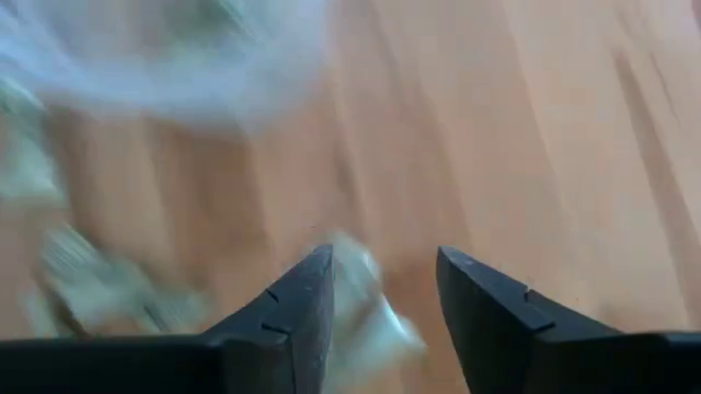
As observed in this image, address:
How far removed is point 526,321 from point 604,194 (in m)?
0.136

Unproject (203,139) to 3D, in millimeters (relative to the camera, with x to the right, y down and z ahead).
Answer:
(-70, -27, 165)

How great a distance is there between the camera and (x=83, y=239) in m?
0.157

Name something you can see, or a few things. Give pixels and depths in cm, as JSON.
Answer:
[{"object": "packet", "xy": [367, 287], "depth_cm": 16.0}]

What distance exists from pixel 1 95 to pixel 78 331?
0.355ft

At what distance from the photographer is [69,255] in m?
0.152

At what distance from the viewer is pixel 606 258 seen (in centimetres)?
16.2

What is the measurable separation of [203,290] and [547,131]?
0.567ft

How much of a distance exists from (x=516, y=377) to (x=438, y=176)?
0.110 meters

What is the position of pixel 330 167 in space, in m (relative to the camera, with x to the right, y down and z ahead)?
(-0.011, -0.014, 0.164)

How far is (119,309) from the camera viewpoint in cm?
14.6

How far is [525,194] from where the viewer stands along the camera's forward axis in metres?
0.164

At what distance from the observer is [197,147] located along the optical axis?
0.164 meters

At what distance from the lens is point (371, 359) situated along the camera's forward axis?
15.7cm

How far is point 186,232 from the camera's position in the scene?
0.161 m
